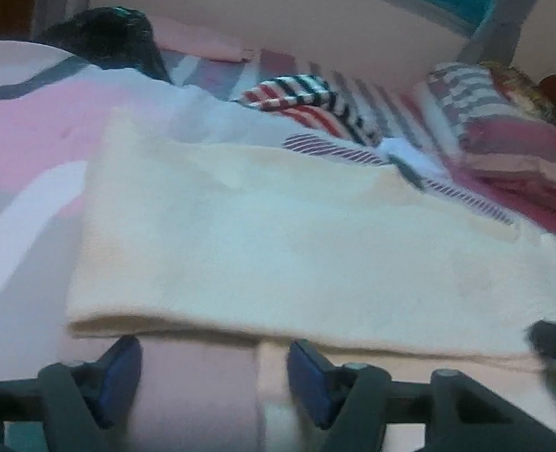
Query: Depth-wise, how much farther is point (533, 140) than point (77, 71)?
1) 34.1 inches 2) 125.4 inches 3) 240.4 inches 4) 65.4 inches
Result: 1
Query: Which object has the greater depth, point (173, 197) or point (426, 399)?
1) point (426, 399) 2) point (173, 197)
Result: 2
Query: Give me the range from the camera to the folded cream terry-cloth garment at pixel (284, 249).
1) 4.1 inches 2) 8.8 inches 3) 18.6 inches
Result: 2
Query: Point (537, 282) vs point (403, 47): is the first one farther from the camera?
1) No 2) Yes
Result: 1
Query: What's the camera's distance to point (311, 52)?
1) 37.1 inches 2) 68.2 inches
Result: 2
